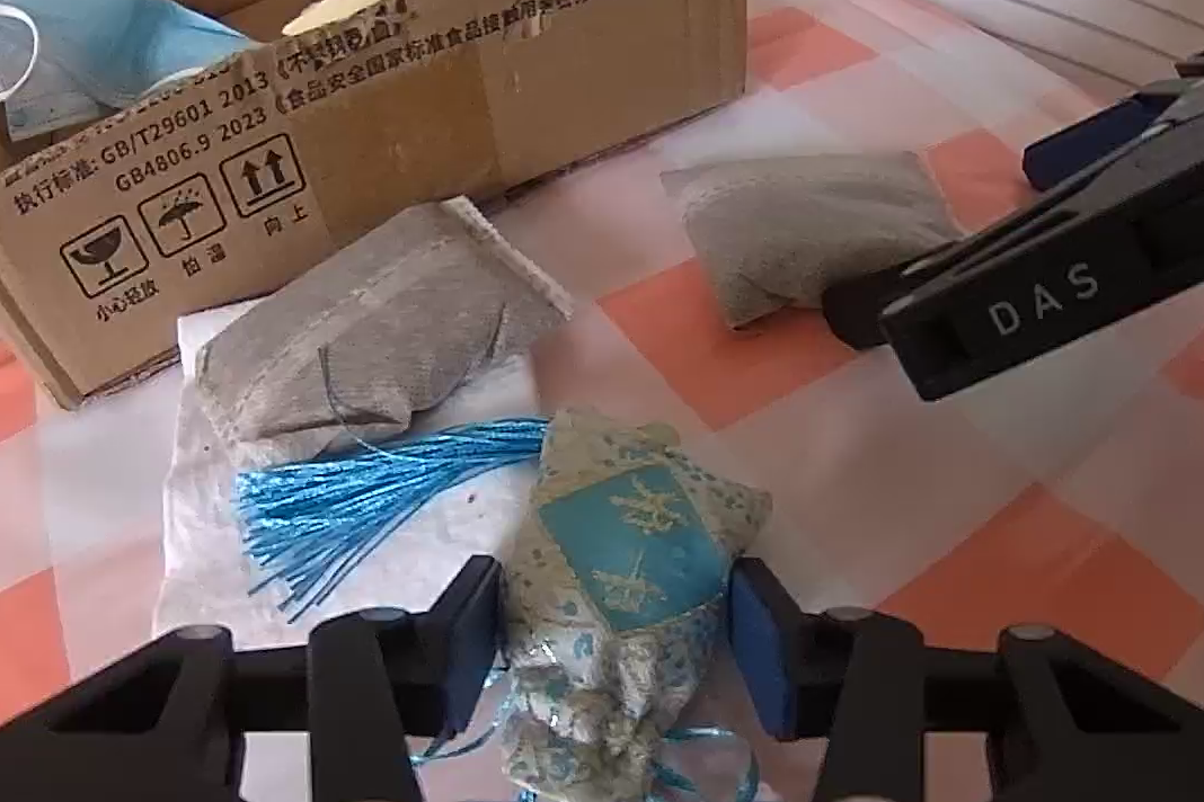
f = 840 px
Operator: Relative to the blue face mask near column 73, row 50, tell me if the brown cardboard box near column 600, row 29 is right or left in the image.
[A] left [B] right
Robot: [B]
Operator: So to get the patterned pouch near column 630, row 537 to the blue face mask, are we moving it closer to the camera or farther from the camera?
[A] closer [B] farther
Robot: [B]
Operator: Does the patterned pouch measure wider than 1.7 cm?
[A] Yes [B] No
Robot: [A]
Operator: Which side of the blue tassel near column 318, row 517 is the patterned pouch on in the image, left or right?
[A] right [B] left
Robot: [A]
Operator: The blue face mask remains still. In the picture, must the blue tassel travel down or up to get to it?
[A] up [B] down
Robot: [A]
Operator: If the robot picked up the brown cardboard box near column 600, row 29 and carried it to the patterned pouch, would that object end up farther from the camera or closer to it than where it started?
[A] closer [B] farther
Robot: [A]
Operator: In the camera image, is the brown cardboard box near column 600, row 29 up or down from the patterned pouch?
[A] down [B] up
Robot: [B]
